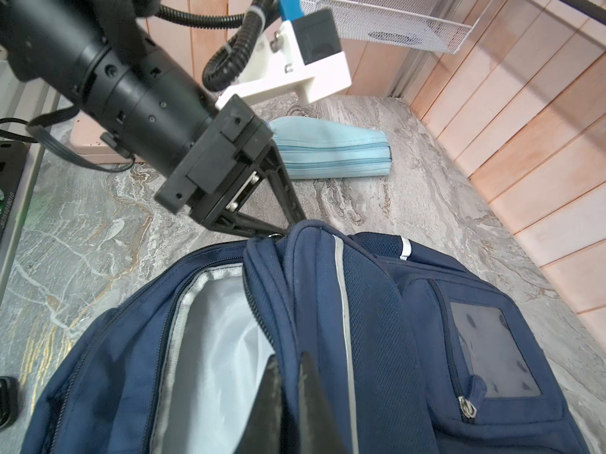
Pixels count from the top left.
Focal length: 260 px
Give me the depth of the spot at (x=311, y=22).
0.153 m.
In this picture, how far from the camera is the spot at (x=481, y=171)?
0.550 m.
Quick one: the spot at (x=491, y=123) or the spot at (x=421, y=91), which is farther out from the camera?
The spot at (x=421, y=91) is the more distant one.
Range to the spot at (x=254, y=145)?
I'd say 0.133 m.
From the camera, how far is the spot at (x=107, y=204)?
Approximately 0.300 m.
What is the depth value of the spot at (x=210, y=168)?
It's roughly 0.125 m from the lens.
